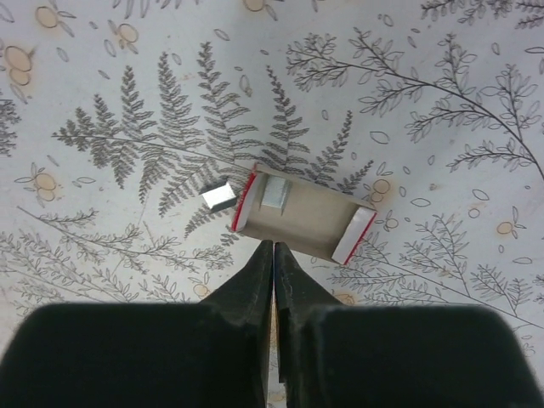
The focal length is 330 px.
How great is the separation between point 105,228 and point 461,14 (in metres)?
0.20

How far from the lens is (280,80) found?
0.496ft

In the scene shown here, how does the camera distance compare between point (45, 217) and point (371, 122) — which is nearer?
point (371, 122)

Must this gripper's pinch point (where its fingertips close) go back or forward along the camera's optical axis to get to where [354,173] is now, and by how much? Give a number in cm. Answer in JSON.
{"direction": "forward", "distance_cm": 2.3}

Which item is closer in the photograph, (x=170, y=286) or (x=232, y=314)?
(x=232, y=314)

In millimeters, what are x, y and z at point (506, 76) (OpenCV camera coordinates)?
(105, -60, 150)

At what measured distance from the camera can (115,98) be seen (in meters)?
0.15

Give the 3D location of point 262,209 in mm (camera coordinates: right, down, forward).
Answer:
(-7, 1, 182)

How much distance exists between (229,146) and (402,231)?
10.7 centimetres

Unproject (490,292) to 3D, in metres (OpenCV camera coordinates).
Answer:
(0.137, 0.054, 0.210)

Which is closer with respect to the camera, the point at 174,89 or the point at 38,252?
the point at 174,89

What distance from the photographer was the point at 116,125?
16.1 centimetres

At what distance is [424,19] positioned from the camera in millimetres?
139

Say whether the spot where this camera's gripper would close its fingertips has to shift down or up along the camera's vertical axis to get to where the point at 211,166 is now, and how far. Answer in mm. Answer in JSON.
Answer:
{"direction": "up", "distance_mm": 40}

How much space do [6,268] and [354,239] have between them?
21.0cm

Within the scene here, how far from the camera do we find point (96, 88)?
153 millimetres

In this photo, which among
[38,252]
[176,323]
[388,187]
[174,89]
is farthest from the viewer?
[38,252]

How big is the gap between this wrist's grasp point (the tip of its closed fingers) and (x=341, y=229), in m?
0.05

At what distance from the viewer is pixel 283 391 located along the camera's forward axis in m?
0.26

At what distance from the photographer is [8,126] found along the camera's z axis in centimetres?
16.1

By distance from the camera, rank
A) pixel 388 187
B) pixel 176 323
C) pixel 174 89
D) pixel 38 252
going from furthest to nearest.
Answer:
pixel 38 252 → pixel 388 187 → pixel 174 89 → pixel 176 323

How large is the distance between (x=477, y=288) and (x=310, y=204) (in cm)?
12.4

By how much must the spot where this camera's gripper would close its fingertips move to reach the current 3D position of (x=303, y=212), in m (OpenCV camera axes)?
(0.016, -0.016, 0.033)

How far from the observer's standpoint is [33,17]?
14.0 centimetres

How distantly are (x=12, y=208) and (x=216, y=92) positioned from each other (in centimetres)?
13.3

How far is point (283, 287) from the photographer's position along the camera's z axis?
0.09 m

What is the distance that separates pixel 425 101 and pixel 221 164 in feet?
0.34
